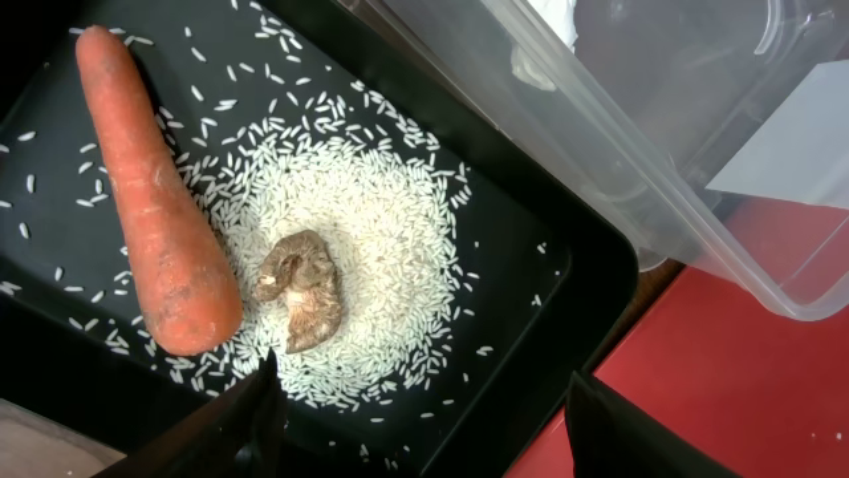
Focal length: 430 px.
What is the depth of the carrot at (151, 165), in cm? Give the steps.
True span ≈ 12.5 cm
Edge pixels: (114, 35), (204, 349)
Span in the image = √((204 - 114)² + (349 - 35)²) = 327 px
Depth = focal length · true span / span in the image = 430 · 12.5 / 327 = 16.4 cm
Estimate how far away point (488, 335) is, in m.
0.226
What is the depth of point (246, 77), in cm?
18.4
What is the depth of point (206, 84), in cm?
18.2
